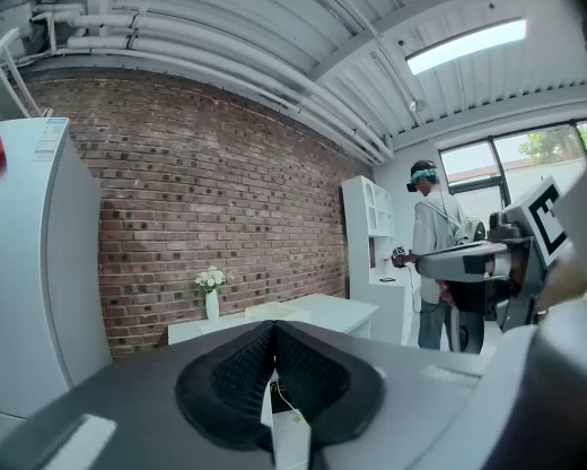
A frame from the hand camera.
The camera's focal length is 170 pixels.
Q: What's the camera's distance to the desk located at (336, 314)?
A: 100.0 cm
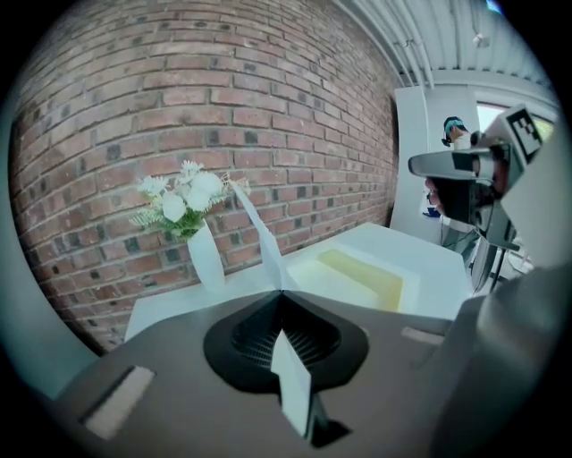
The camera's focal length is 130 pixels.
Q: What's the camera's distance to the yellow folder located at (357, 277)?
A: 36.2 cm
